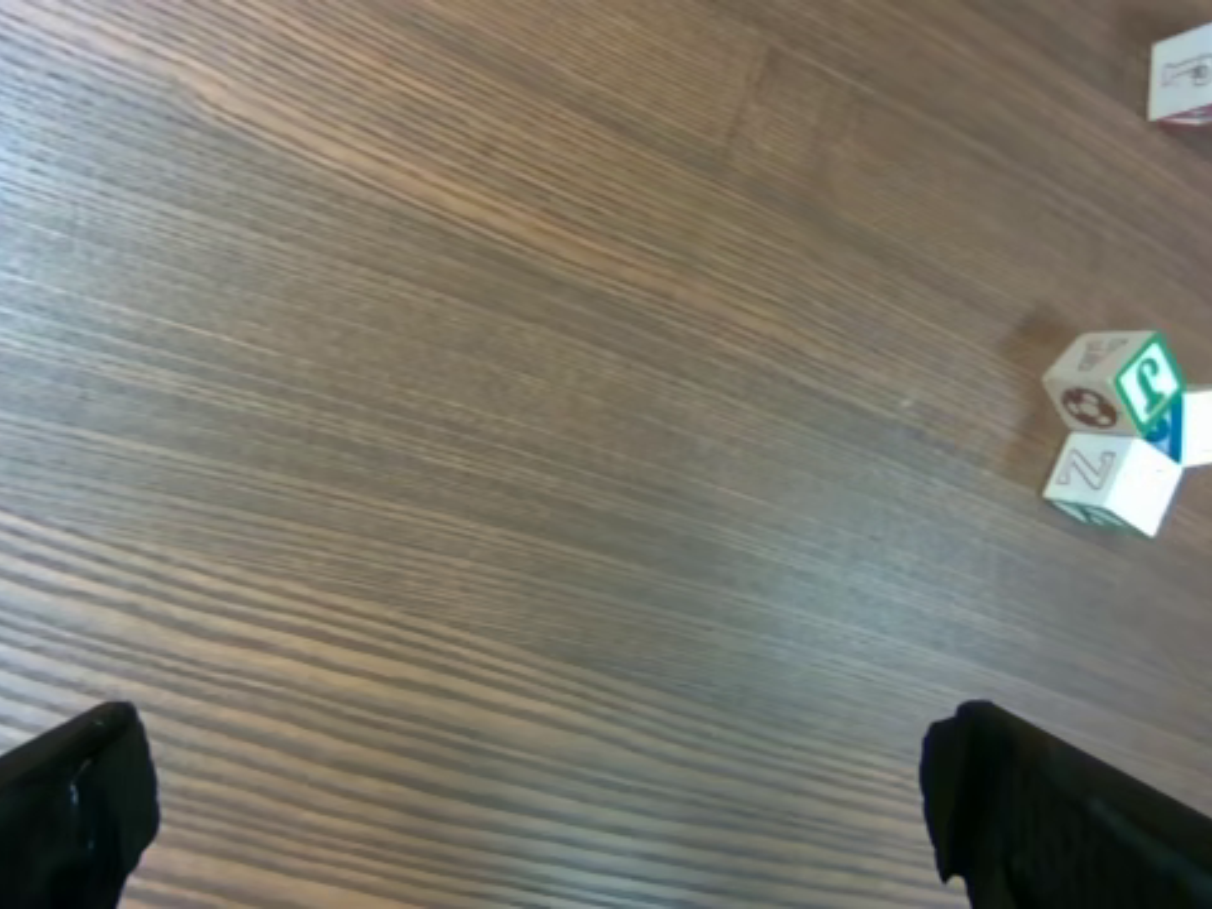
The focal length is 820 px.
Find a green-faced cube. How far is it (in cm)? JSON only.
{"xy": [1114, 382], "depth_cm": 30.1}
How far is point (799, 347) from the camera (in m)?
0.293
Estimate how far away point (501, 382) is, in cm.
26.2
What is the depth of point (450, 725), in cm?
26.8
